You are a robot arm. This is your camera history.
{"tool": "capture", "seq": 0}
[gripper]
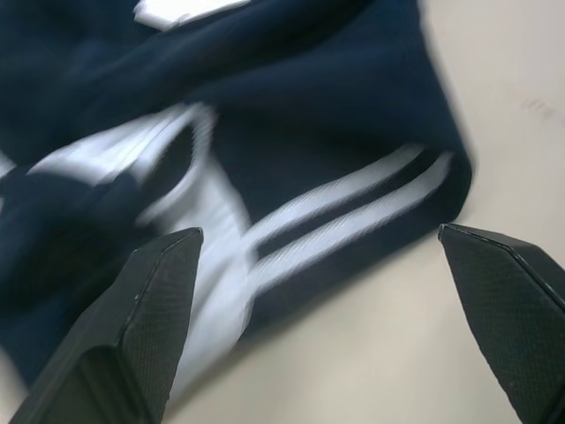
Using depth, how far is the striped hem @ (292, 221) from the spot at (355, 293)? Close to 5 centimeters.
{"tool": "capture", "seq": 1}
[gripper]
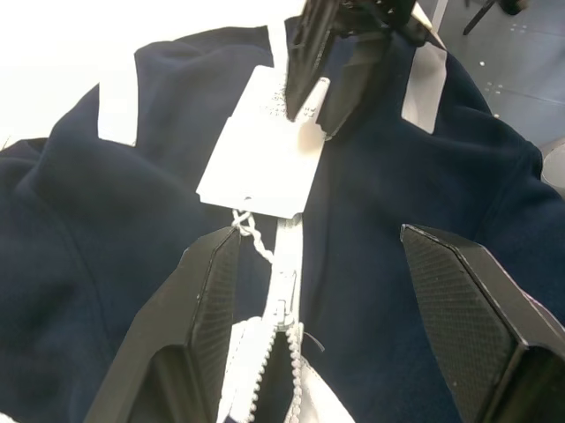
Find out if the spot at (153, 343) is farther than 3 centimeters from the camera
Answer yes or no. Yes.
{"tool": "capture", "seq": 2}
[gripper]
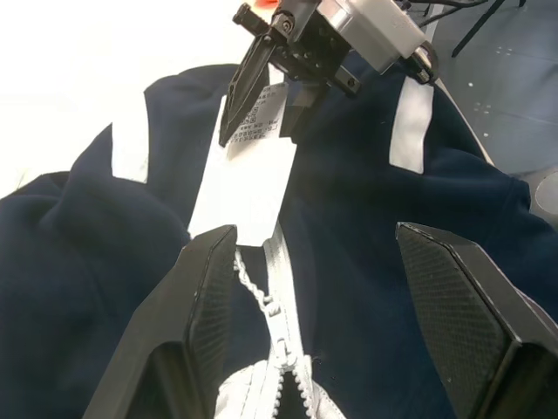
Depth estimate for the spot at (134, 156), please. 25 centimeters.
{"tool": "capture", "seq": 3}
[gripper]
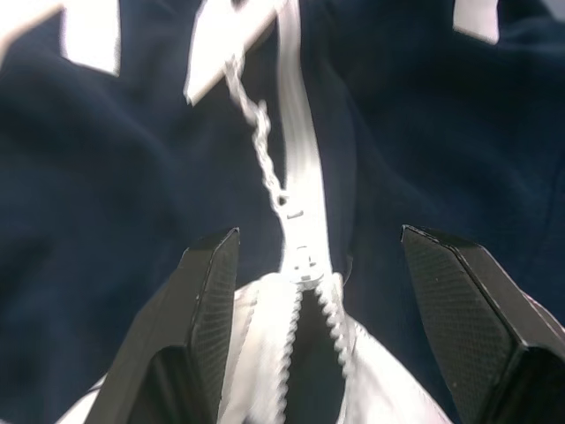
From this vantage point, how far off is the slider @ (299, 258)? Maybe 12 centimeters.
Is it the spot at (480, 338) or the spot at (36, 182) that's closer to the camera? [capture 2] The closer one is the spot at (480, 338).
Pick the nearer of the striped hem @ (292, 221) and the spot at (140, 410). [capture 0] It's the spot at (140, 410).
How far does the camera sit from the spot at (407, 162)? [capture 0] Looks like 17 centimeters.
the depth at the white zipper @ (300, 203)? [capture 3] Somewhere near 13 centimeters.
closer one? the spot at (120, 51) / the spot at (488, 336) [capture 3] The spot at (488, 336) is closest.
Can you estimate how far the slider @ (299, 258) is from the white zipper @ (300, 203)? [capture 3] 2 centimeters
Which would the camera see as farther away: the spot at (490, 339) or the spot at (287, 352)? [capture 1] It would be the spot at (287, 352).
